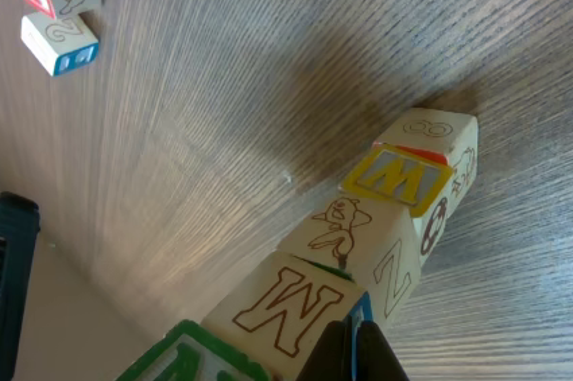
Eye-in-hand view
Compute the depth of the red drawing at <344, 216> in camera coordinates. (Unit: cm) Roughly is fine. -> 13 centimetres
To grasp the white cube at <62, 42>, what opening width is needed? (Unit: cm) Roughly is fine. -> 4 centimetres
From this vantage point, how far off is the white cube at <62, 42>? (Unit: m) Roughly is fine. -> 0.28 metres
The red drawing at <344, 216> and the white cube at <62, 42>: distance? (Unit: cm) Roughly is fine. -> 26 centimetres
